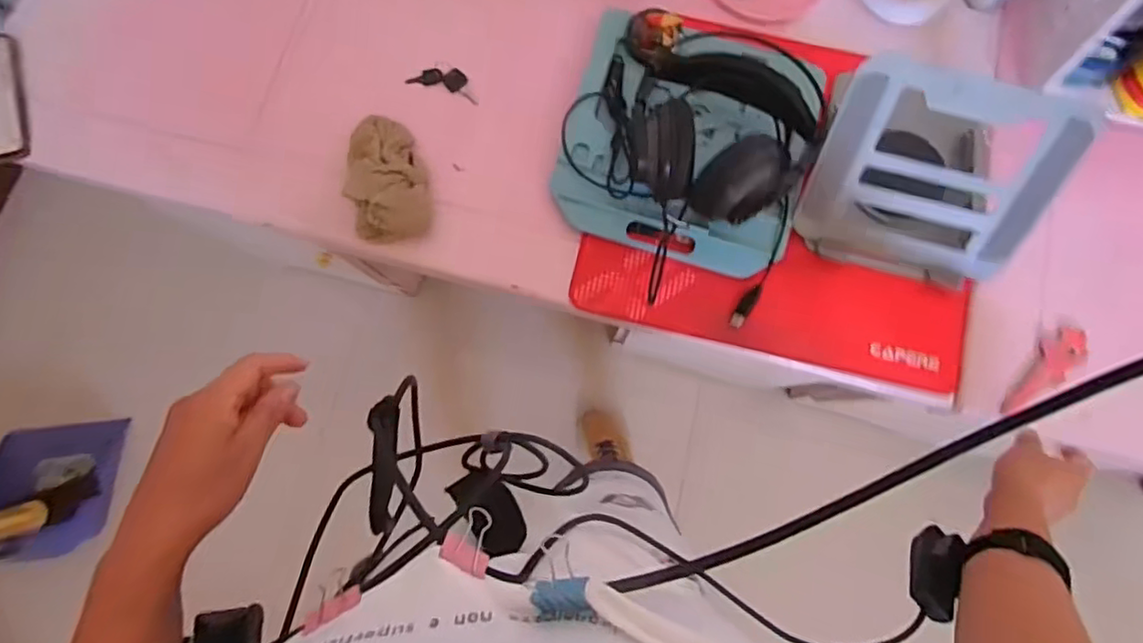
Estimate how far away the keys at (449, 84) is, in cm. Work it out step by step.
Edges: (406, 79), (477, 100)
Real size ≈ 9.1 cm
Apparent size = √((477 − 406)² + (100 − 79)²) = 74 px
Focal length ≈ 610 px
Depth = focal length × real size ÷ apparent size = 610 × 9.1 ÷ 74 = 75.0 cm
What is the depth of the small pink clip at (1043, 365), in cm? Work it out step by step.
Edges: (1062, 321), (1007, 414)
Real size ≈ 12.0 cm
Apparent size = √((1062 − 1007)² + (414 − 321)²) = 108 px
Depth = focal length × real size ÷ apparent size = 610 × 12.0 ÷ 108 = 67.8 cm
